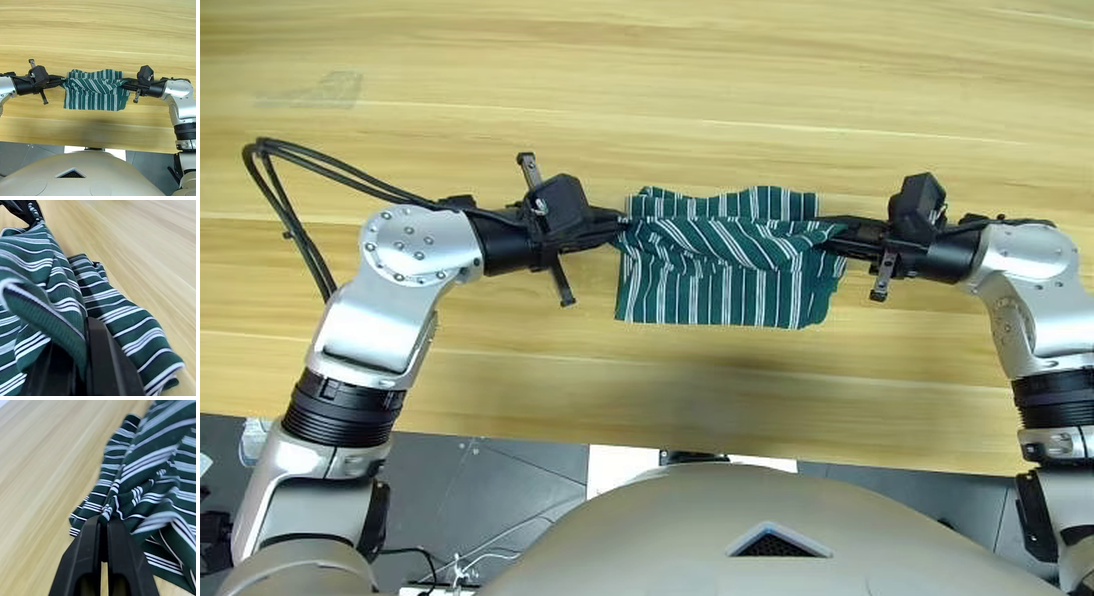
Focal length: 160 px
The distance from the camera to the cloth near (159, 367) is 11.1 centimetres.
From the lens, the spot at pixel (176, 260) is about 28.3 centimetres away.
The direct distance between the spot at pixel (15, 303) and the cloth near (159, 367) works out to 9.7 centimetres.
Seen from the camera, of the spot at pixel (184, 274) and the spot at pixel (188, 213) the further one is the spot at pixel (188, 213).
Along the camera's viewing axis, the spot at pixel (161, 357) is 11.5 centimetres out.
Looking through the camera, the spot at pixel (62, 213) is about 45.2 centimetres away.
